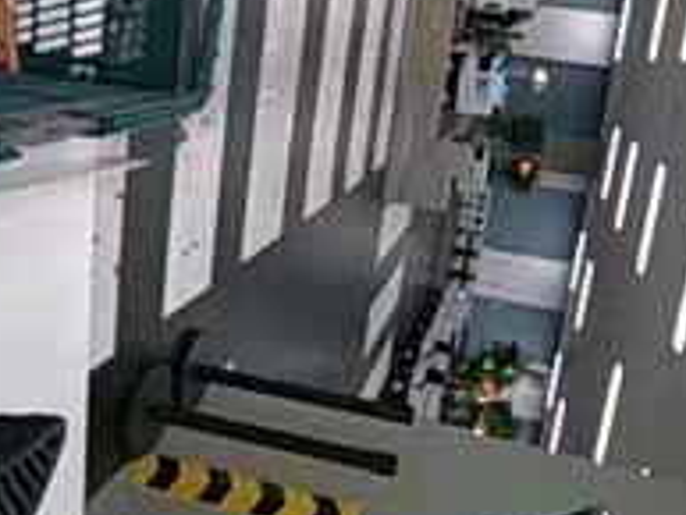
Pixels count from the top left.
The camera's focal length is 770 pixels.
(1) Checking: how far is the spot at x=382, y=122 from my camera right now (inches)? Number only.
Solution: 234.6
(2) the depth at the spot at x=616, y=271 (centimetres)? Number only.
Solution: 944.1
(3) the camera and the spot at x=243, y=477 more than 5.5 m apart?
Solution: no
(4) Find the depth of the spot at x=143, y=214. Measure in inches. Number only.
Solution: 95.0
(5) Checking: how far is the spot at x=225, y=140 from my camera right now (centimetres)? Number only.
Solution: 295.5
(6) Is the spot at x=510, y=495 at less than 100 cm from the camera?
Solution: no
